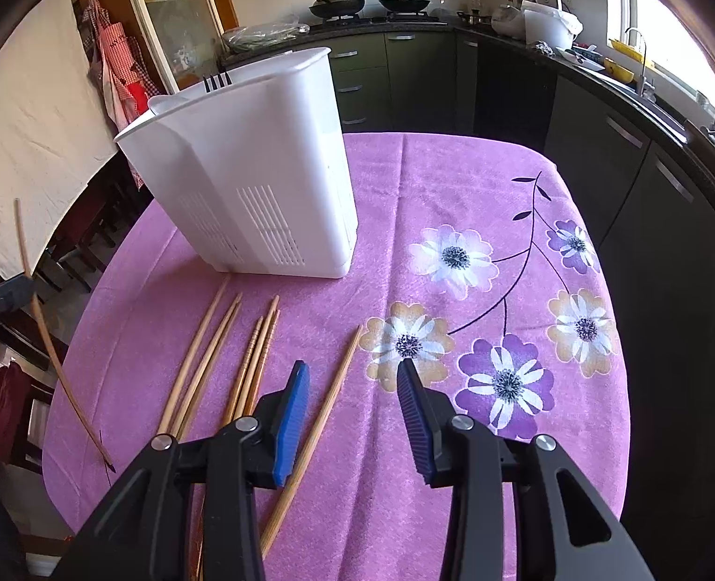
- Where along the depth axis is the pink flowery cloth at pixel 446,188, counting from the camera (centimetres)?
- The estimated depth of the pink flowery cloth at pixel 446,188 from the camera is 27.1cm.
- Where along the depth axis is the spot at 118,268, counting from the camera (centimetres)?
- The estimated depth of the spot at 118,268 from the camera is 28.8cm.
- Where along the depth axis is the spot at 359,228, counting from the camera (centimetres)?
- The estimated depth of the spot at 359,228 from the camera is 25.2cm.
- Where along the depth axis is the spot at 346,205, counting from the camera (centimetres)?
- The estimated depth of the spot at 346,205 from the camera is 18.8cm.
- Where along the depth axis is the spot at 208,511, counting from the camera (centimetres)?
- The estimated depth of the spot at 208,511 from the camera is 4.3cm.
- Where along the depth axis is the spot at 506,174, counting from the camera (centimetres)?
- The estimated depth of the spot at 506,174 from the camera is 27.7cm.
